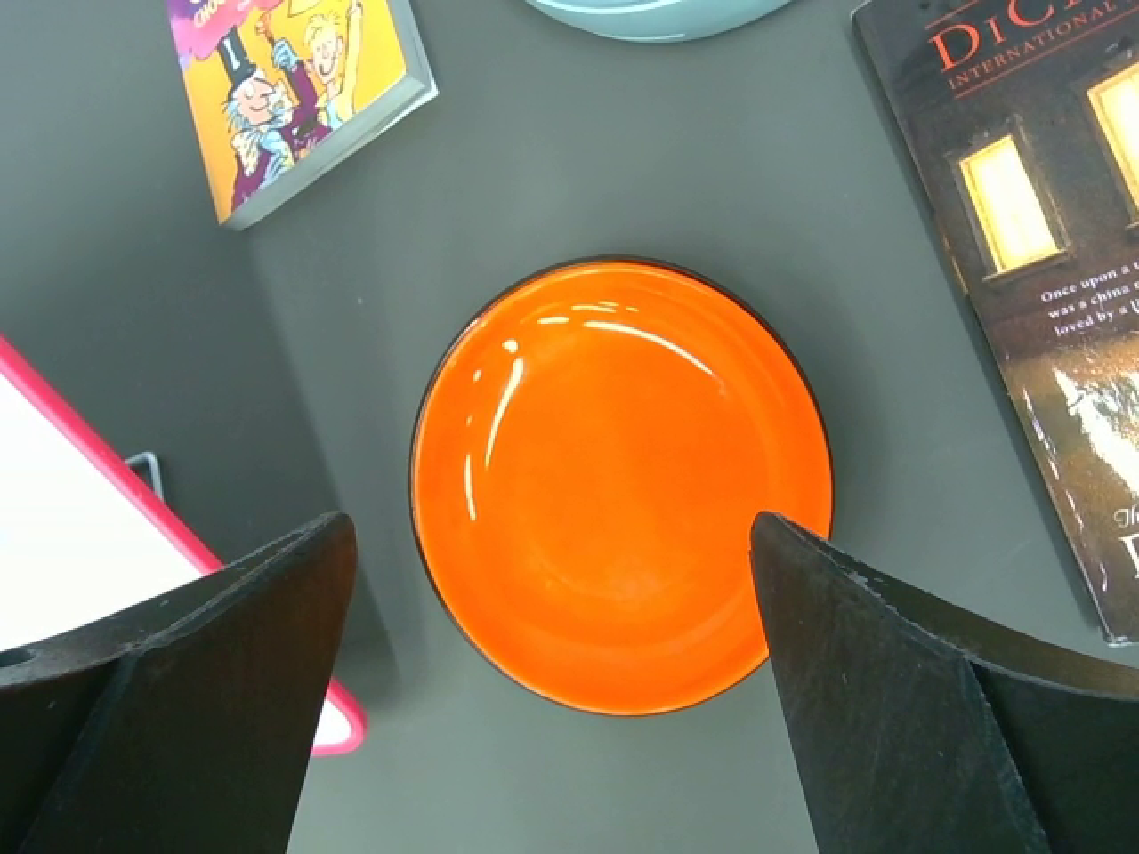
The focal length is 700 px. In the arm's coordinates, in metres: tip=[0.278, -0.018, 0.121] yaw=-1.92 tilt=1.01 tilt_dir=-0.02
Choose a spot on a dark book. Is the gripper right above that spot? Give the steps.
Dark book: at (1050, 267)
Spot straight below the gripper: (686, 509)
Gap right in the picture ≈ 0.105 m
Gap up in the picture ≈ 0.069 m
Picture right, in the arm's axes = (cos(yaw), sin(yaw)) = (cos(-1.92), sin(-1.92)) = (-0.342, -0.940)
Picture up, in the arm's axes = (-sin(yaw), cos(yaw)) = (0.940, -0.342)
Move = gap right · picture right + gap up · picture up = 0.105 · (-0.342, -0.940) + 0.069 · (0.940, -0.342) = (0.029, -0.122) m
Target = tip + move = (0.278, -0.018) + (0.029, -0.122) = (0.307, -0.140) m
Length of the move = √(0.029² + (-0.122)²) = 0.125 m
Lined up (within 0.02 m)? 0.125 ≥ 0.02, so no
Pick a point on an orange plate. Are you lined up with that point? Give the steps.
Orange plate: at (623, 481)
Spot straight below the gripper: (686, 509)
Gap right in the picture ≈ -0.023 m
Gap up in the picture ≈ 0.010 m
Picture right, in the arm's axes = (cos(yaw), sin(yaw)) = (cos(-1.92), sin(-1.92)) = (-0.342, -0.940)
Picture up, in the arm's axes = (-sin(yaw), cos(yaw)) = (0.940, -0.342)
Move = gap right · picture right + gap up · picture up = -0.023 · (-0.342, -0.940) + 0.010 · (0.940, -0.342) = (0.017, 0.018) m
Target = tip + move = (0.278, -0.018) + (0.017, 0.018) = (0.295, 0.000) m
Length of the move = √(0.017² + 0.018²) = 0.025 m
Lined up (within 0.02 m)? 0.025 ≥ 0.02, so no
